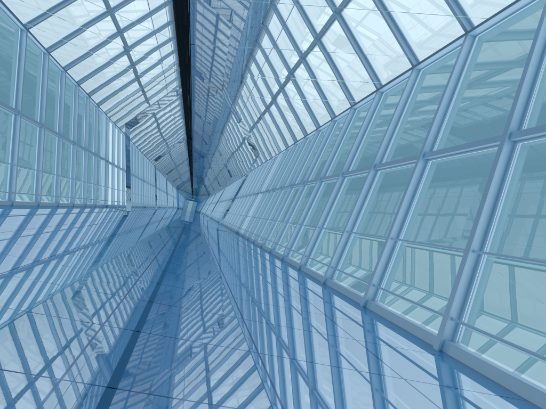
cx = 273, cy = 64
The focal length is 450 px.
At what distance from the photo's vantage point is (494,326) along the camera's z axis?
115 feet

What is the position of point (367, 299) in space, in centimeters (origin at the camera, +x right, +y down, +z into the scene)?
(129, 321, 616)

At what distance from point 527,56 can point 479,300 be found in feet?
80.3

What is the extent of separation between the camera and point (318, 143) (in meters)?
30.0

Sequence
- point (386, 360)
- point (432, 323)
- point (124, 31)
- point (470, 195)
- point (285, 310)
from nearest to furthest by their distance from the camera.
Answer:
point (386, 360) < point (285, 310) < point (124, 31) < point (432, 323) < point (470, 195)

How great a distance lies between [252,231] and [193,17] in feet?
48.0

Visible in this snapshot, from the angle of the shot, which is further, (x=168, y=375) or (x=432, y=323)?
(x=432, y=323)

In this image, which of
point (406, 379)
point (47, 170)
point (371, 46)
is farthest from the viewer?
point (47, 170)

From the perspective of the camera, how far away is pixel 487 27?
7.36m

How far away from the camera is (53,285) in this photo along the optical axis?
11.9 ft

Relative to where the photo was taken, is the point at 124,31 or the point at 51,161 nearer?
the point at 124,31

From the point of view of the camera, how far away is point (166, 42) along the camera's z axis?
8581 millimetres

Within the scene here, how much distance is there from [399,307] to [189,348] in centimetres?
3105

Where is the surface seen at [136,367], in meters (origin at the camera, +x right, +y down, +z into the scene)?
(-0.68, 1.52, 2.26)

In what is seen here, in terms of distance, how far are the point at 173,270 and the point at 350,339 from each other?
2709 mm

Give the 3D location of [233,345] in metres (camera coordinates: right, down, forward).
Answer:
(-0.26, 1.87, 2.99)

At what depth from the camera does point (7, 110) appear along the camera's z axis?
36.9ft

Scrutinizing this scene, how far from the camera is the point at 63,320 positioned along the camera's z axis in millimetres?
2768

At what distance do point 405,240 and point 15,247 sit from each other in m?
4.76

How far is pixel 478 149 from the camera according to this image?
567 cm

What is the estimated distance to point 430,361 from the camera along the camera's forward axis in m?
3.69

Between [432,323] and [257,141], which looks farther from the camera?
[432,323]

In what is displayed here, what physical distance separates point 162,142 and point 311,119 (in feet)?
41.6
